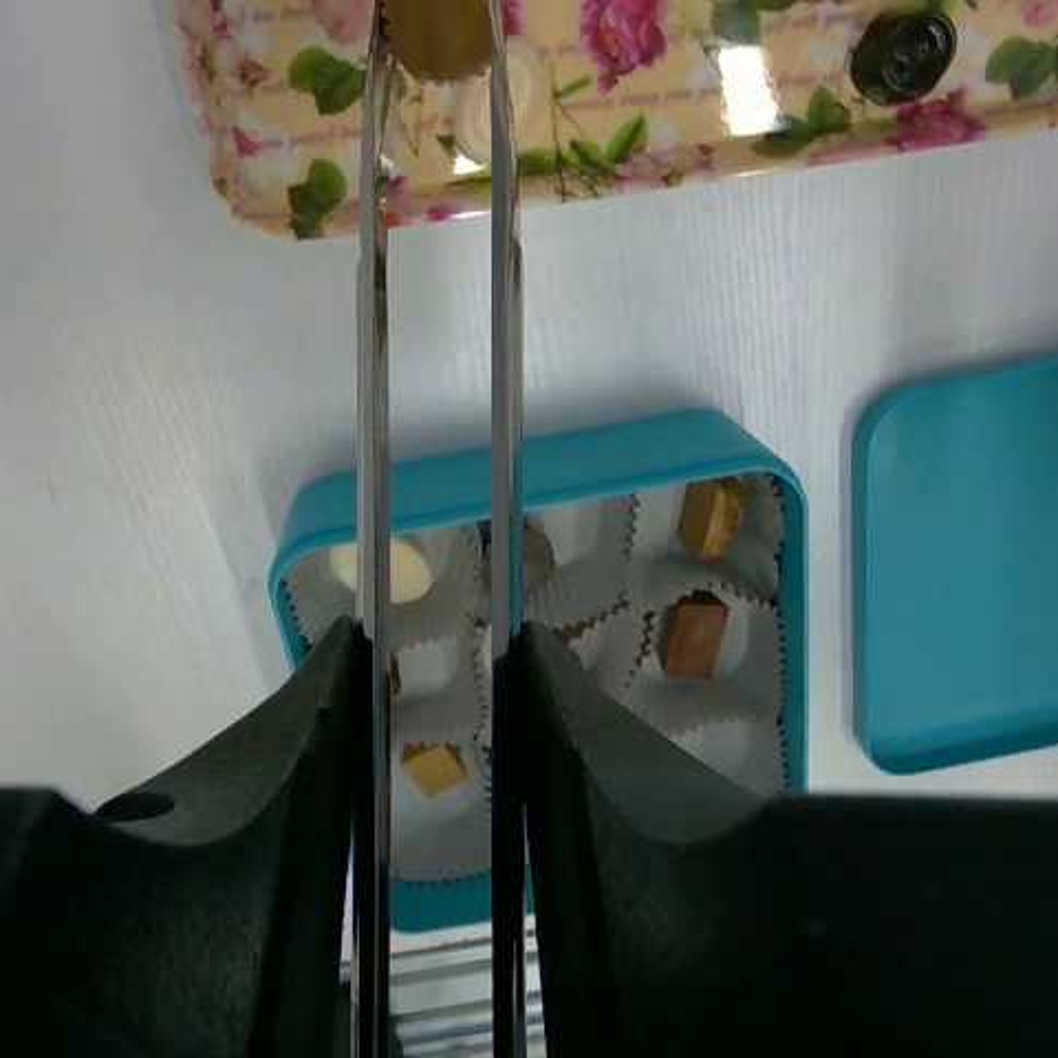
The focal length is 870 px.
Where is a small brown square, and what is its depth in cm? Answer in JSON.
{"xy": [693, 627], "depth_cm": 34.8}
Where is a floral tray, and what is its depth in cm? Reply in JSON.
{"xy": [640, 93], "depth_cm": 28.2}
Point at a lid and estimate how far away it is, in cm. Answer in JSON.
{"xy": [1008, 483], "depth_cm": 35.2}
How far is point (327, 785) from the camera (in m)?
0.090
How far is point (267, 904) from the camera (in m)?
0.058
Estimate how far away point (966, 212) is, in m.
0.307
